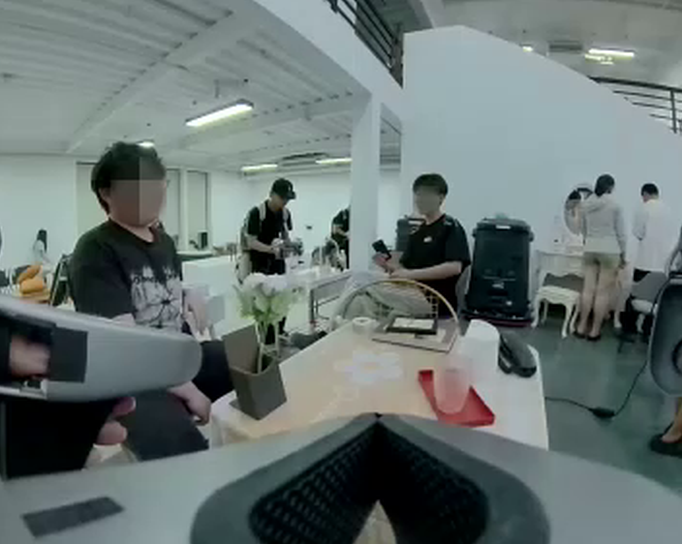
> Estimate the real-world distance between the point at (239, 12) and the tray at (475, 409). I need it in meters. Round it. Format: JSON
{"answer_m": 2.2}
> I wonder if the point at (487, 188) is further away from the camera than the tray at (475, 409). Format: JSON
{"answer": true}
> Is the point at (150, 430) less than 0.2 m from the camera? Format: JSON
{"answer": false}
> Work out how far the point at (558, 293) is from the camera's viewpoint. I need it in meters. Round it. Format: JSON
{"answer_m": 2.3}
> Camera distance of the point at (320, 103)? I need it in meters. Round it. Format: JSON
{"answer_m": 3.3}
> What's the depth to the point at (239, 12)? I need it in meters. Round it. Format: JSON
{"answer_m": 1.4}
> Need to know if the point at (460, 163) is further from the camera than the point at (247, 57). Format: JSON
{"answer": true}
